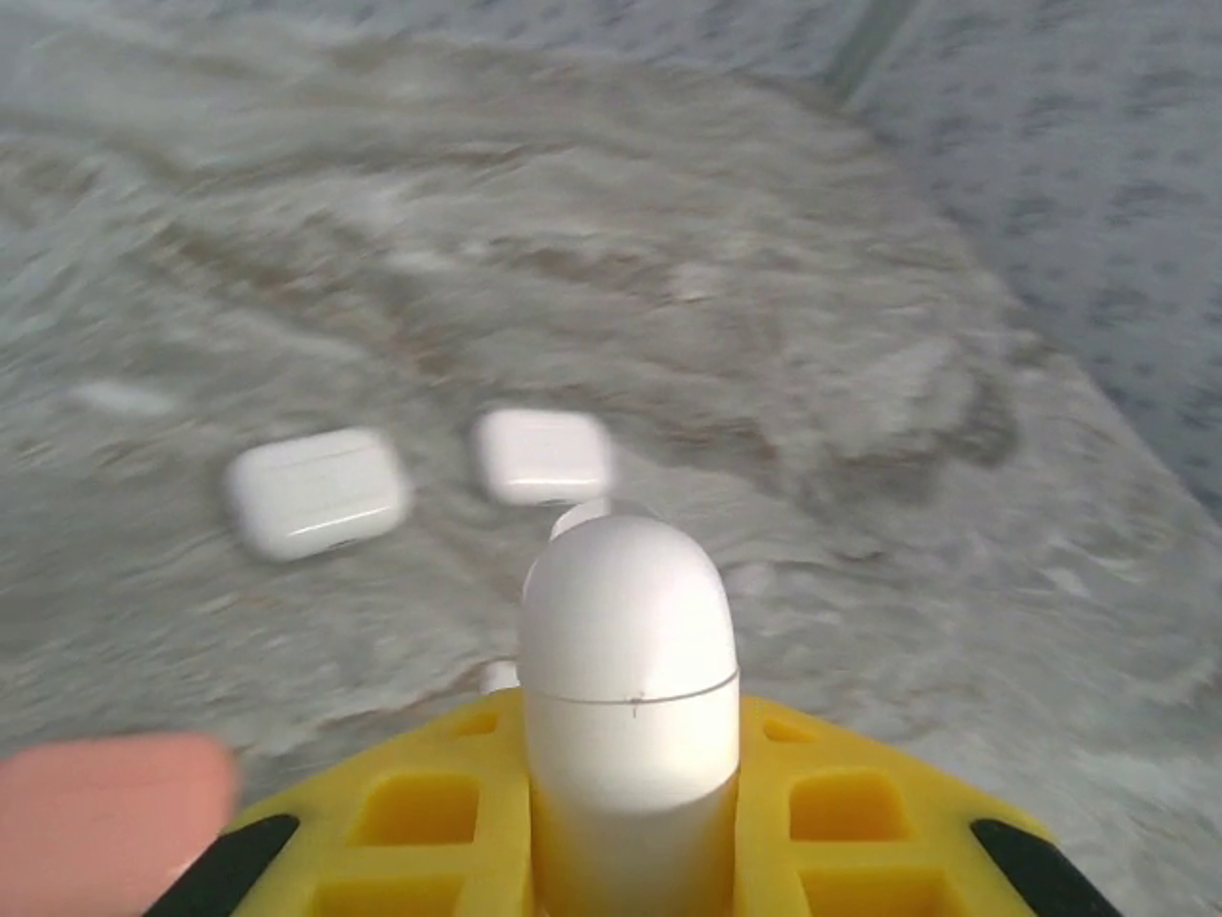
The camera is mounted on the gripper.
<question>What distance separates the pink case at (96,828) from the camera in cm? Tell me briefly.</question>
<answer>About 19.1 centimetres.</answer>
